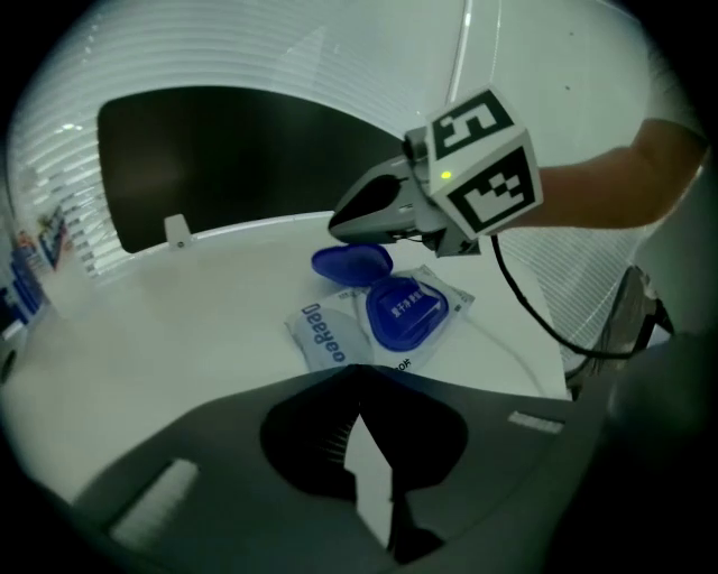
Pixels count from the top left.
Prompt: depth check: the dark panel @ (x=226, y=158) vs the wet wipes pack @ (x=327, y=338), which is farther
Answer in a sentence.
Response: Ranking the dark panel @ (x=226, y=158) and the wet wipes pack @ (x=327, y=338) by depth, the farther comes out as the dark panel.

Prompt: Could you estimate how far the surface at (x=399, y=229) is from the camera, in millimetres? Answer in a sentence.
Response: Measured from the camera, the surface at (x=399, y=229) is 141 millimeters away.

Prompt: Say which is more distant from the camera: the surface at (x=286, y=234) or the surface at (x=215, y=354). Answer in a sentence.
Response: Comparing how far the surface at (x=286, y=234) and the surface at (x=215, y=354) are from the camera, the farther is the surface at (x=286, y=234).

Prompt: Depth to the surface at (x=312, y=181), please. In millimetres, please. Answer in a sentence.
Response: The range from the camera to the surface at (x=312, y=181) is 330 millimeters.

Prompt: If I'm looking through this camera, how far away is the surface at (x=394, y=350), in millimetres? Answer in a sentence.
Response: From the viewpoint of this photo, the surface at (x=394, y=350) is 136 millimeters away.

